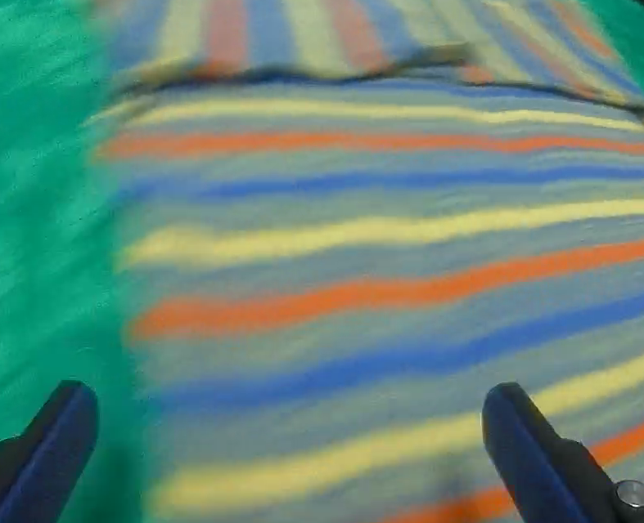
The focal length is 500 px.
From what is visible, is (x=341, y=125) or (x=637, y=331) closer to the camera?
(x=637, y=331)

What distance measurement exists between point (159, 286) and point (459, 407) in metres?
0.120

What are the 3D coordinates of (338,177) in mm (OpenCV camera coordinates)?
(8, -38, 231)

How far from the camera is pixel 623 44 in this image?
430 mm

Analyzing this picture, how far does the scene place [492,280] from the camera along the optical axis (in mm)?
211

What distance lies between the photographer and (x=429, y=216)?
0.742 ft

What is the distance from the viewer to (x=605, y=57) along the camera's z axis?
14.91 inches

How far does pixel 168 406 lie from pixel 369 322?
0.079m

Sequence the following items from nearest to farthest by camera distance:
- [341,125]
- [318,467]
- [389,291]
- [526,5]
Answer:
1. [318,467]
2. [389,291]
3. [341,125]
4. [526,5]

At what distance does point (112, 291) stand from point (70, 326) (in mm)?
21

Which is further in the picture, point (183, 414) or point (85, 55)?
point (85, 55)

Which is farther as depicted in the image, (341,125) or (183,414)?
(341,125)

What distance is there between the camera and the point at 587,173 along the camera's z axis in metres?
0.272

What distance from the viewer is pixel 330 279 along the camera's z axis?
0.646 ft

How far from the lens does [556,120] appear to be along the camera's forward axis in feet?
1.001

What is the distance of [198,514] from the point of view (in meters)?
0.140

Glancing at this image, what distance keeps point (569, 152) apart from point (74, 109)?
11.29 inches

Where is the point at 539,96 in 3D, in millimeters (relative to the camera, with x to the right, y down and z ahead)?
(155, -115, 321)

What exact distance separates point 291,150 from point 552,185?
0.143m

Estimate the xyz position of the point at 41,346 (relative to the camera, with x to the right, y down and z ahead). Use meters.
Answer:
(-0.102, 0.032, 0.164)

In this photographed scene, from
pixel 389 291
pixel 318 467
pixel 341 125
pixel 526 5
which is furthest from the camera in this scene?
pixel 526 5

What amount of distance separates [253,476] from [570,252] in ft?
0.589

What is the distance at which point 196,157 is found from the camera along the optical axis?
22.4cm
